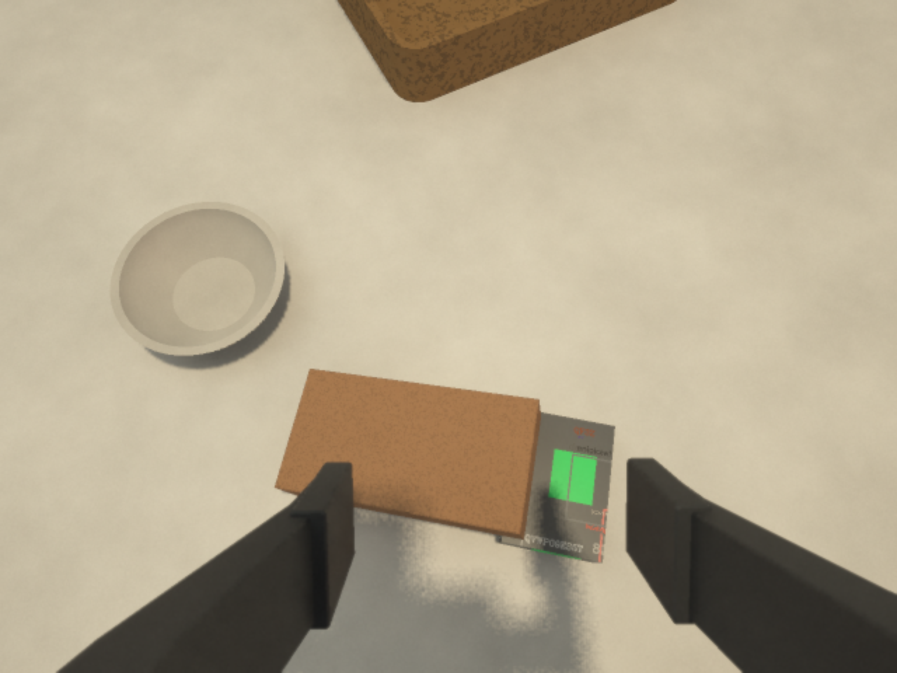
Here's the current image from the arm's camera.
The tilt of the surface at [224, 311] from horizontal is 0 deg.
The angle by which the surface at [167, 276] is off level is 44 deg.
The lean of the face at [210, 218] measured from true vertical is 31 deg.
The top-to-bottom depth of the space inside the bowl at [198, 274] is 2.0 cm.
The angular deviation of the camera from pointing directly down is 22 deg.
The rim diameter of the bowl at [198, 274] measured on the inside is 7.2 cm.
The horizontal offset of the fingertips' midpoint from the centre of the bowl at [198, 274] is 17.0 cm.
